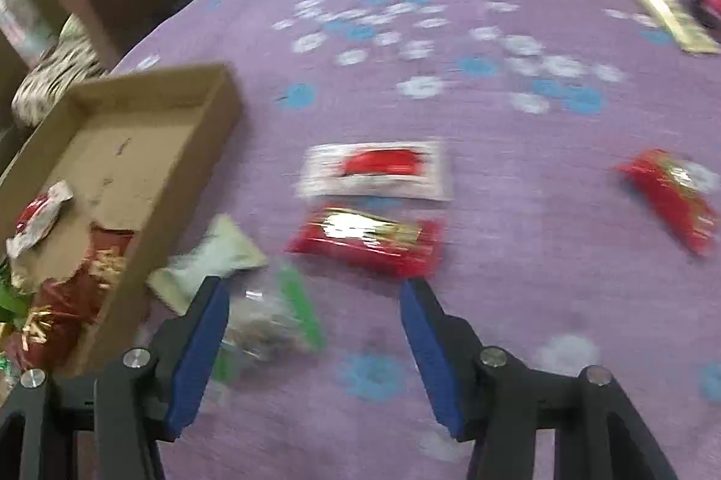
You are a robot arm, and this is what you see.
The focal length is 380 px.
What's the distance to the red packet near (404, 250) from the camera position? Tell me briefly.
I'd say 5.9 inches.
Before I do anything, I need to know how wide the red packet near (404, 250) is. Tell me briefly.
0.9 inches wide.
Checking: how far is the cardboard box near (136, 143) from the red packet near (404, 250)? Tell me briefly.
Just about 8.8 inches.
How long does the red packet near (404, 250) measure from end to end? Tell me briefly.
That's around 2.5 inches.
